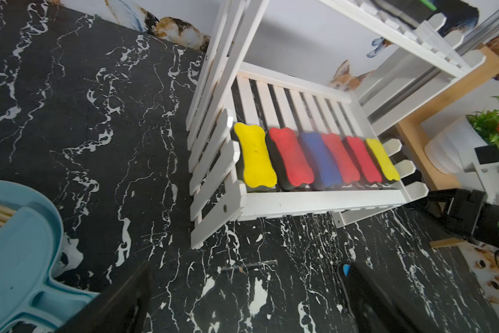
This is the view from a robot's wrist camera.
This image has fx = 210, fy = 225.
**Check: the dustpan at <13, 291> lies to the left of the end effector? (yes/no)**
Yes.

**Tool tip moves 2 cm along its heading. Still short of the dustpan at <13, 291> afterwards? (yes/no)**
Yes.

